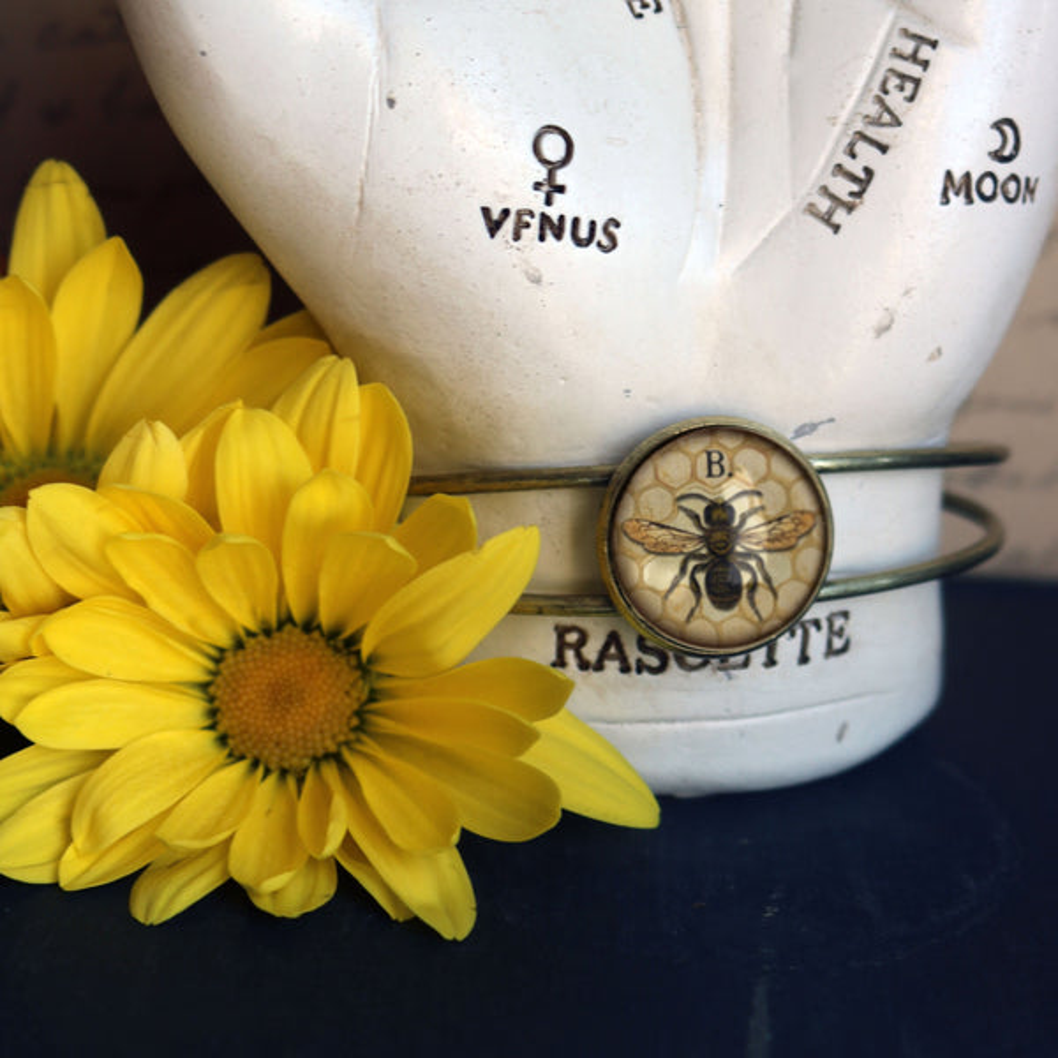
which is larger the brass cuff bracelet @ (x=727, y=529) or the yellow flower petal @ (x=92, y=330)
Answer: the brass cuff bracelet
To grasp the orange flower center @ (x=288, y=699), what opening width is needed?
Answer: 0.016 m
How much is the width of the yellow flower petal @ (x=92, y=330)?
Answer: 0.009 m
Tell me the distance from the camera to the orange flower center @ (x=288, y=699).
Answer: 0.196 m
